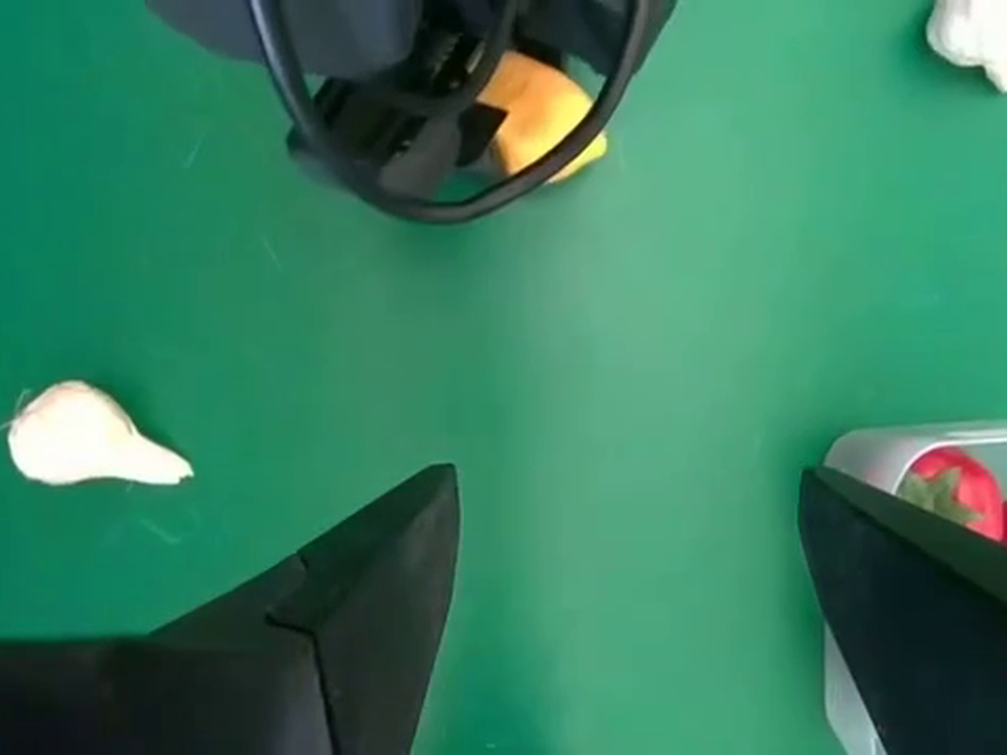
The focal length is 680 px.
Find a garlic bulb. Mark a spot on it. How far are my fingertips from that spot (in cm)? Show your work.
Where the fingertips would meet: pixel (630, 497), depth ≈ 10.9 cm
Garlic bulb: pixel (76, 441), depth ≈ 29.4 cm
Ahead = object depth - fingertip depth = 29.4 - 10.9 = 18.5 cm
Right of the fingertips ≈ -22.4 cm
Down from the fingertips ≈ 0.8 cm
Straight-line distance = sqrt(ahead^2 + right^2 + down^2) = sqrt(18.5^2 + (-22.4)^2 + 0.8^2) = 29.1 cm
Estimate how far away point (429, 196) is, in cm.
22.8
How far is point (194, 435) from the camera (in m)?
0.33
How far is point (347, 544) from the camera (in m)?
0.08
